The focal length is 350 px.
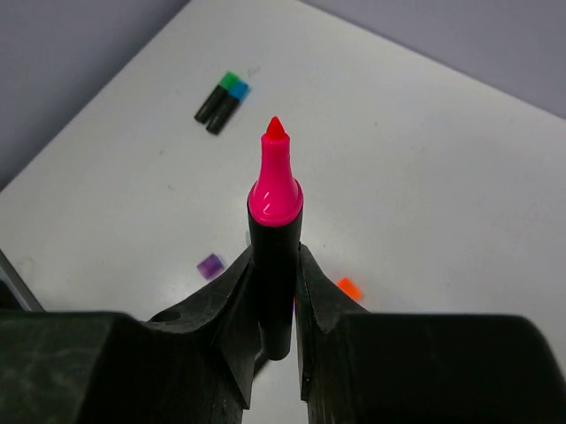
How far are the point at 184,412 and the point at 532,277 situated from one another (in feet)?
1.59

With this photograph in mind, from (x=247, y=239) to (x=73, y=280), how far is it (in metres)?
0.29

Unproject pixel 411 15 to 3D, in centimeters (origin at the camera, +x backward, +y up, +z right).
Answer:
(-51.9, 29.4, 18.4)

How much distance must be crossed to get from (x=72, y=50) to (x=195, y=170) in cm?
35.4

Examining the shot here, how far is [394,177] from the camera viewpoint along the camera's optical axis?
0.49m

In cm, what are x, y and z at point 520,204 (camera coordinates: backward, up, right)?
(-44.8, 0.8, 30.0)

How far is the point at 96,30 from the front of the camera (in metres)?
0.66

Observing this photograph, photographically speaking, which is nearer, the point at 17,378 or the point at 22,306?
the point at 17,378

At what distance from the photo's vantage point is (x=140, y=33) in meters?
0.72

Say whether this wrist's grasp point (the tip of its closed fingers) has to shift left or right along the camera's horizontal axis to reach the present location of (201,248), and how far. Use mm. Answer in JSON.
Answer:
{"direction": "left", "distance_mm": 127}

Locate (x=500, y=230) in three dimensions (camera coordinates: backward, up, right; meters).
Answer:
(-0.443, -0.027, 0.270)

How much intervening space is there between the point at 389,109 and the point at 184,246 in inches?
14.86

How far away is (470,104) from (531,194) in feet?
0.51

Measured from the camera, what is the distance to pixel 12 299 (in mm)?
551

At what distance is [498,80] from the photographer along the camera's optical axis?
50.6 centimetres

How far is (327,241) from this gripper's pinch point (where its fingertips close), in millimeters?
341

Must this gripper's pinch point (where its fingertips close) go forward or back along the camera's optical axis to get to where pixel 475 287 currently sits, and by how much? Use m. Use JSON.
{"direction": "forward", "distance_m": 0.278}

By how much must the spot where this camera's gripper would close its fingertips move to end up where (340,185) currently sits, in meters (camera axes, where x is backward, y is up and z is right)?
(-0.358, 0.054, 0.079)

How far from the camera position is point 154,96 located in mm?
641

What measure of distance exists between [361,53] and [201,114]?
28.7 centimetres

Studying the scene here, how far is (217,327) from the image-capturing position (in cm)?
6.5

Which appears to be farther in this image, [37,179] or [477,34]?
[37,179]

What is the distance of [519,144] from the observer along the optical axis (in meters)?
0.47

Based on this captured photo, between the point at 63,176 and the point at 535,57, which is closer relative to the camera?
the point at 535,57

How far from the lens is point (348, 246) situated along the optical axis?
1.561 feet

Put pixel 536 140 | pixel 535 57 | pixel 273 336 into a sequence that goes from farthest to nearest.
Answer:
pixel 536 140
pixel 535 57
pixel 273 336

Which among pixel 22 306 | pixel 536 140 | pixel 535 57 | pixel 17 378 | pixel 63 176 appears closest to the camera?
pixel 17 378
